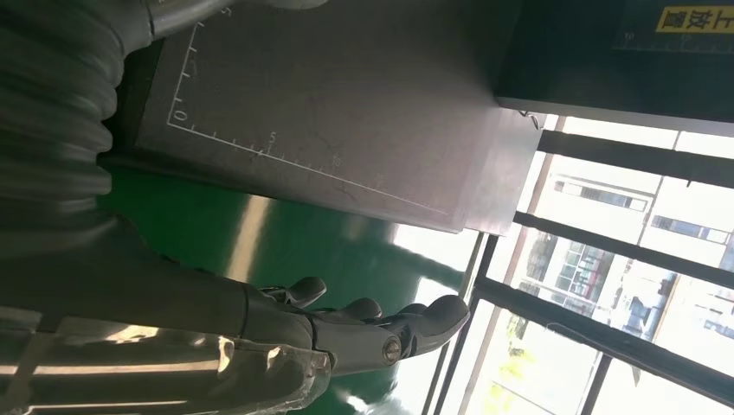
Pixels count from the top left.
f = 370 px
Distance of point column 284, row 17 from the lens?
It's roughly 7.0 inches from the lens.
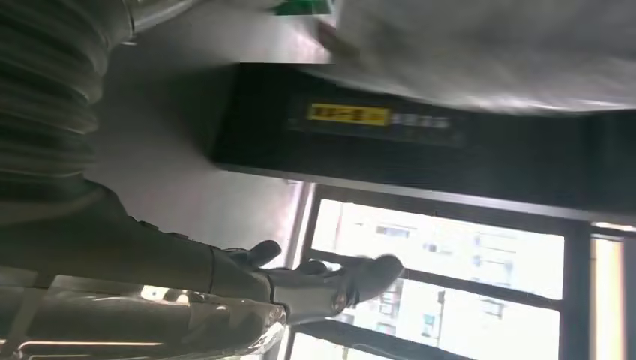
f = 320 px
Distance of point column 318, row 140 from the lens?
It's roughly 16.2 inches from the lens.
